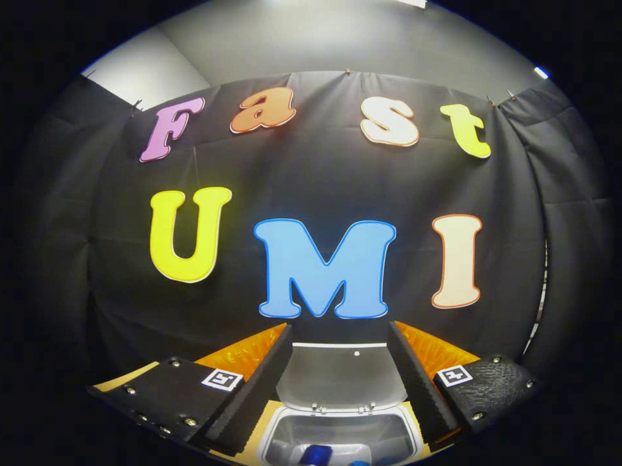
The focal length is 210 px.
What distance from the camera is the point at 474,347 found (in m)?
0.395

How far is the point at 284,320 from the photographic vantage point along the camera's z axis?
488mm

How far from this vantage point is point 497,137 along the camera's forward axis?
0.457 m

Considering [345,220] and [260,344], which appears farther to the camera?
[345,220]

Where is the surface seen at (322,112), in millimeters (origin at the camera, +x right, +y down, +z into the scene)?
(19, -423, 536)

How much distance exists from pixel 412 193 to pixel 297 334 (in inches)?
20.34

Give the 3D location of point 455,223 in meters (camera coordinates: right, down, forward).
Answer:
(0.386, -0.032, 0.458)

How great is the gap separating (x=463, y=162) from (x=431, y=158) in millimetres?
119

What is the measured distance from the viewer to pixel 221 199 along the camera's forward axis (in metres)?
0.512

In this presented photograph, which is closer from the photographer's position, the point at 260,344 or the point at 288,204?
the point at 260,344

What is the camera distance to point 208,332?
487mm

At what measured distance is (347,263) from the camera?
0.479 m

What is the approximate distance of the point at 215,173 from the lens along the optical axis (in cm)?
52.0

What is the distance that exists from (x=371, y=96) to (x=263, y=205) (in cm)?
54.0

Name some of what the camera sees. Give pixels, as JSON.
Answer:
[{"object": "garbage bin", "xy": [338, 441]}, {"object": "blue pop can", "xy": [316, 455]}]

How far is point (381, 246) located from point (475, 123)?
654 millimetres

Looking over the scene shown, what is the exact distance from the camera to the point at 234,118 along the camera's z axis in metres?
0.541
